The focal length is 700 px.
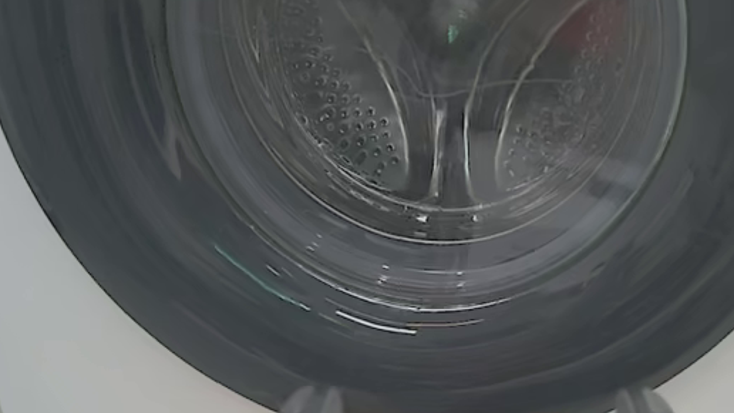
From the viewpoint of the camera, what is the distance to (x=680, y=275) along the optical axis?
1.198 ft

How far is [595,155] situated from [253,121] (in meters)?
0.198

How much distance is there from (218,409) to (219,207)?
6.37 inches

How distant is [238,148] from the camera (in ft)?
1.424

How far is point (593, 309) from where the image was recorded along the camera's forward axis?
1.258ft

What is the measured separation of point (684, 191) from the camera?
0.359 metres

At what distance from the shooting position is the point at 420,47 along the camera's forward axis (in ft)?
1.376

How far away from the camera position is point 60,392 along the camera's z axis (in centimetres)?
52.5

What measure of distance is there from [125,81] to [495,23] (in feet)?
0.664

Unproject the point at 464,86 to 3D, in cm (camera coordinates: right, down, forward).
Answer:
(5.8, -6.9, 41.9)

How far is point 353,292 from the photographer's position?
43.1 cm

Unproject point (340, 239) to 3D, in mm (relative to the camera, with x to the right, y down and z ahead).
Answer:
(-14, 21, 437)

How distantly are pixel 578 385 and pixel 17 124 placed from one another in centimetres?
34.3

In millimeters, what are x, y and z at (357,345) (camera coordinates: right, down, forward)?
(-5, 85, 427)

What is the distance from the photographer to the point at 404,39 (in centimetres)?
42.0

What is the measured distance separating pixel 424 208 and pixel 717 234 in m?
0.173

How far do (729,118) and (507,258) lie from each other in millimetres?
145

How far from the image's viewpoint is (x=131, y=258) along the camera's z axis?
439 millimetres
